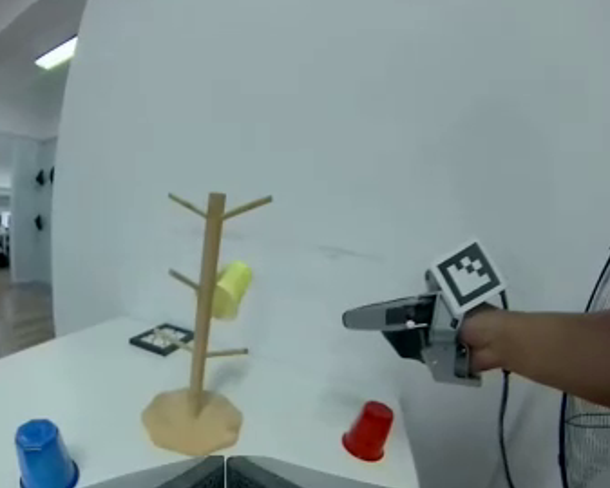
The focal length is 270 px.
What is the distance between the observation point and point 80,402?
28.4cm

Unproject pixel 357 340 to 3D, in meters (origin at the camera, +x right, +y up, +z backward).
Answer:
(0.125, -0.211, -0.609)

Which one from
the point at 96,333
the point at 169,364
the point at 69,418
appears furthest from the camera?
the point at 96,333

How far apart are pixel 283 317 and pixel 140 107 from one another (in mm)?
723

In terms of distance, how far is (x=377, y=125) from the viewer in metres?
0.62

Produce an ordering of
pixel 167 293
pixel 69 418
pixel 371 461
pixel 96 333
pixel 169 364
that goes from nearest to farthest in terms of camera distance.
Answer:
pixel 69 418 → pixel 371 461 → pixel 169 364 → pixel 96 333 → pixel 167 293

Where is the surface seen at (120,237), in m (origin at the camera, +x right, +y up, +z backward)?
(-0.538, 0.046, -0.710)

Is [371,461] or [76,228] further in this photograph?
[76,228]

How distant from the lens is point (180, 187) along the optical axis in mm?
684

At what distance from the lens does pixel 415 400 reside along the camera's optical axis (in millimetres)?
584

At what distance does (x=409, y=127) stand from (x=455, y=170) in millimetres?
126

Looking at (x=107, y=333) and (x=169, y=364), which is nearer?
(x=169, y=364)

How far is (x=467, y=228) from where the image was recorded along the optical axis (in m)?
0.58

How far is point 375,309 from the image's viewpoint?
342 millimetres

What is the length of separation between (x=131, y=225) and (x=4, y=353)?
2.05 metres

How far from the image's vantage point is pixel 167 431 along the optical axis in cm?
28.9

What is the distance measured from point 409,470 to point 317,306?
37.7 cm

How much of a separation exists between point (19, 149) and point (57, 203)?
407.1cm

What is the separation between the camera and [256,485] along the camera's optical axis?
6.8 cm

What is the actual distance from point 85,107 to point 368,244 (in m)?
0.98

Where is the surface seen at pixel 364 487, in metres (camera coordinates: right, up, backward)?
(0.024, -0.071, -0.066)

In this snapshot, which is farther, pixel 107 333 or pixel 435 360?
pixel 107 333

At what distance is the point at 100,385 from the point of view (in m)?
0.34
